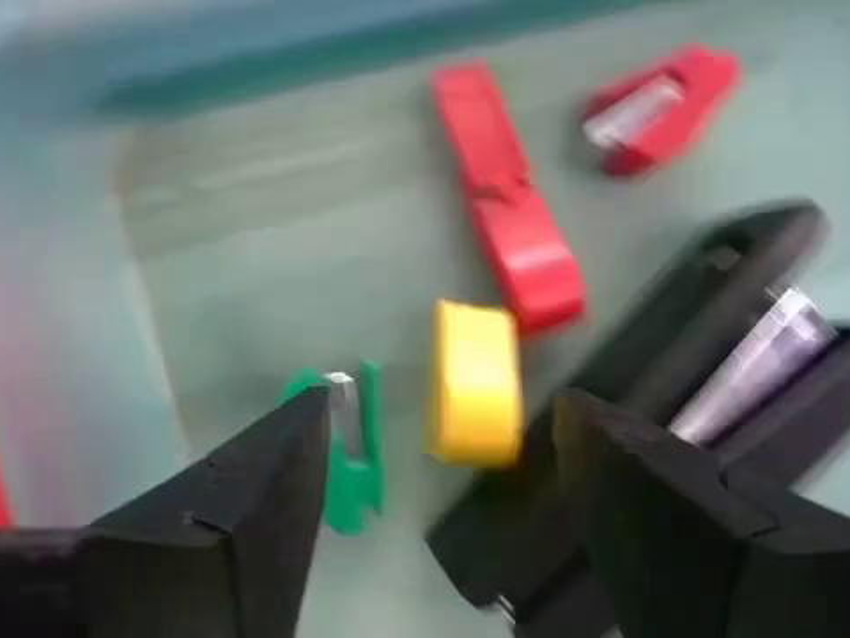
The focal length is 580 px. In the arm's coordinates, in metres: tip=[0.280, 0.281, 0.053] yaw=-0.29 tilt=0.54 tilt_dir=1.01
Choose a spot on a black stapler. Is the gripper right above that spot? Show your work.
Black stapler: at (672, 381)
Spot straight below the gripper: (403, 423)
Gap right in the image ≈ 0.056 m
Gap up in the image ≈ 0.009 m
Image right, in the arm's axes = (cos(yaw), sin(yaw)) = (cos(-0.29), sin(-0.29)) = (0.958, -0.286)
Image up, in the arm's axes = (-sin(yaw), cos(yaw)) = (0.286, 0.958)
Move = gap right × image right + gap up × image up = 0.056 × (0.958, -0.286) + 0.009 × (0.286, 0.958) = (0.056, -0.007) m
Goal = tip + move = (0.280, 0.281) + (0.056, -0.007) = (0.336, 0.274) m
Length of the move = √(0.056² + (-0.007)²) = 0.056 m
Lined up (within 0.02 m)? 0.056 ≥ 0.02, so no
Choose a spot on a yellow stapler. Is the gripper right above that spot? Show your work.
Yellow stapler: at (473, 381)
Spot straight below the gripper: (403, 423)
Gap right in the image ≈ 0.011 m
Gap up in the image ≈ 0.009 m
Image right, in the arm's axes = (cos(yaw), sin(yaw)) = (cos(-0.29), sin(-0.29)) = (0.958, -0.286)
Image up, in the arm's axes = (-sin(yaw), cos(yaw)) = (0.286, 0.958)
Move = gap right × image right + gap up × image up = 0.011 × (0.958, -0.286) + 0.009 × (0.286, 0.958) = (0.013, 0.005) m
Goal = tip + move = (0.280, 0.281) + (0.013, 0.005) = (0.293, 0.286) m
Length of the move = √(0.013² + 0.005²) = 0.014 m
Lined up (within 0.02 m)? 0.014 < 0.02, so yes
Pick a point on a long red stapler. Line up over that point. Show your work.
Long red stapler: at (503, 199)
Spot straight below the gripper: (403, 423)
Gap right in the image ≈ 0.024 m
Gap up in the image ≈ 0.057 m
Image right, in the arm's axes = (cos(yaw), sin(yaw)) = (cos(-0.29), sin(-0.29)) = (0.958, -0.286)
Image up, in the arm's axes = (-sin(yaw), cos(yaw)) = (0.286, 0.958)
Move = gap right × image right + gap up × image up = 0.024 × (0.958, -0.286) + 0.057 × (0.286, 0.958) = (0.039, 0.048) m
Goal = tip + move = (0.280, 0.281) + (0.039, 0.048) = (0.319, 0.329) m
Length of the move = √(0.039² + 0.048²) = 0.062 m
Lined up already (within 0.02 m)? 0.062 ≥ 0.02, so no
